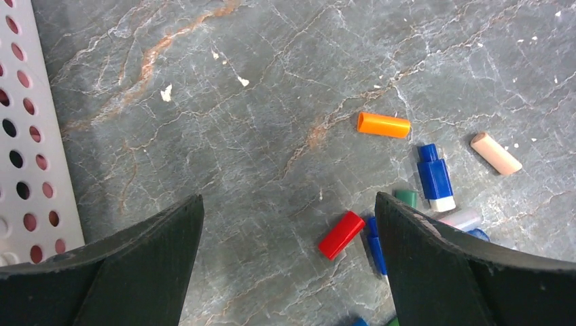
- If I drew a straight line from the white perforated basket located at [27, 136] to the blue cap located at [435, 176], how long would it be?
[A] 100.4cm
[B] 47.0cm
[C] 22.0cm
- C
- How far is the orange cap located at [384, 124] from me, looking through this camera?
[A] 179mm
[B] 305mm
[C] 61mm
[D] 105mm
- A
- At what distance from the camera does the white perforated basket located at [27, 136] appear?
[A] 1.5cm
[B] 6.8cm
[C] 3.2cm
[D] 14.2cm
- D
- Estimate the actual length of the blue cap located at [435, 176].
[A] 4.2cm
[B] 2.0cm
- A
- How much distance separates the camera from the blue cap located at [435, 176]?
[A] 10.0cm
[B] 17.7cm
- B
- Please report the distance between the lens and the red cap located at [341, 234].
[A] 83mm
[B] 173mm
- B
